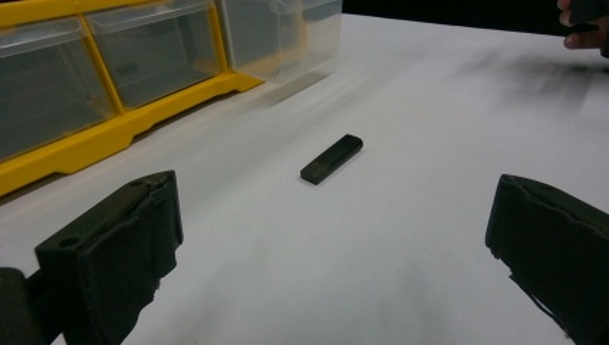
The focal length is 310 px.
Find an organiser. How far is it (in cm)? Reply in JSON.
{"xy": [282, 39], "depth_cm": 29.2}
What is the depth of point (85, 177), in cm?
24.7
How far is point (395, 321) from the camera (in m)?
0.147
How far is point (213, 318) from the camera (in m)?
0.152
